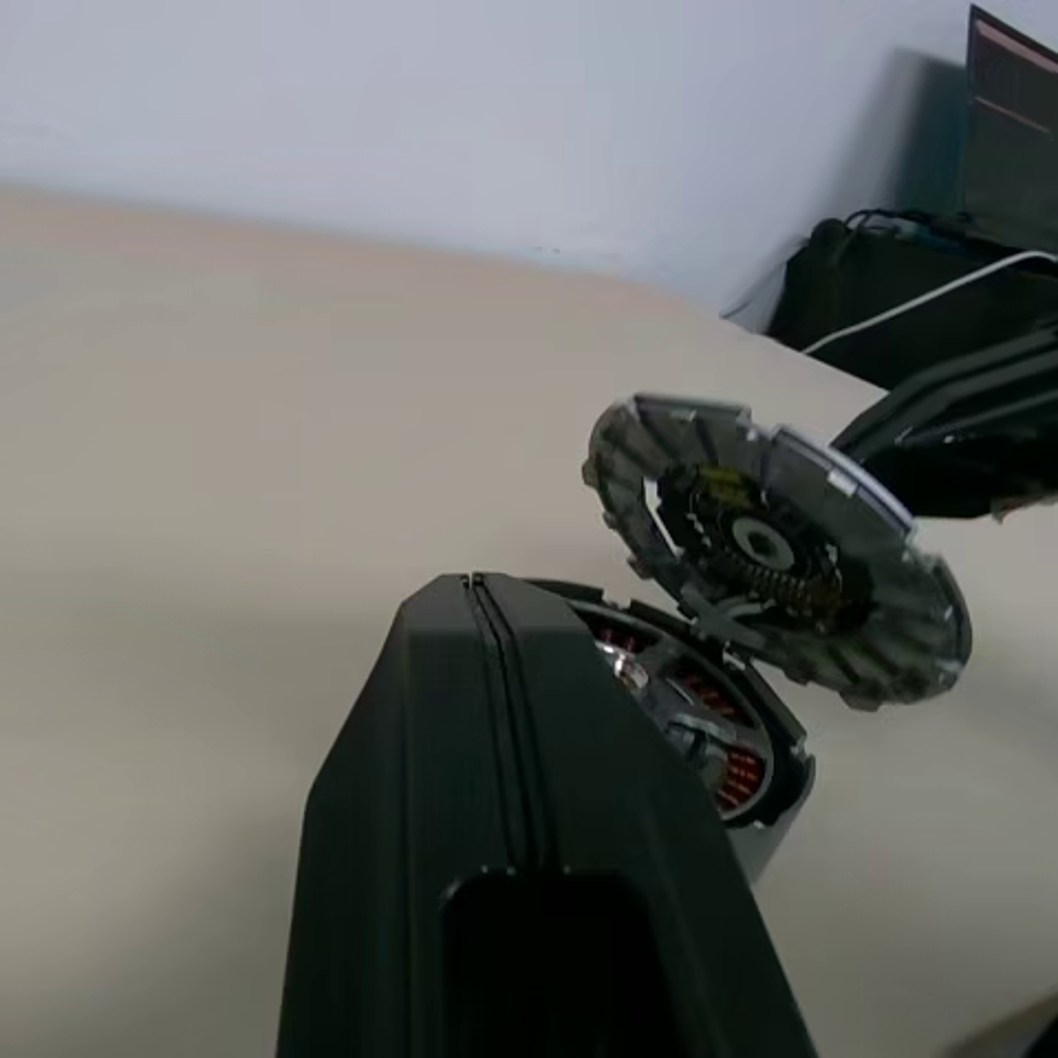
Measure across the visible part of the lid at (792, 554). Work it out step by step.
Actual size ≈ 7.1 cm
Endpoints: (589, 453), (969, 643)
Size in the image = √((969 - 589)² + (643 - 453)²) = 425 px
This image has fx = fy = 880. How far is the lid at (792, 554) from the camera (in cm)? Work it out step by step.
Depth = focal length · actual size / size in the image = 880 · 7.1 / 425 = 14.7 cm
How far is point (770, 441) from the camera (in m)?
0.132
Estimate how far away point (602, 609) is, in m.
0.188
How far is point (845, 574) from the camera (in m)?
0.143
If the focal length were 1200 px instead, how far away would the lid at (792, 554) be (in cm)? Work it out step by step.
Depth = focal length · actual size / size in the image = 1200 · 7.1 / 425 = 20.0 cm
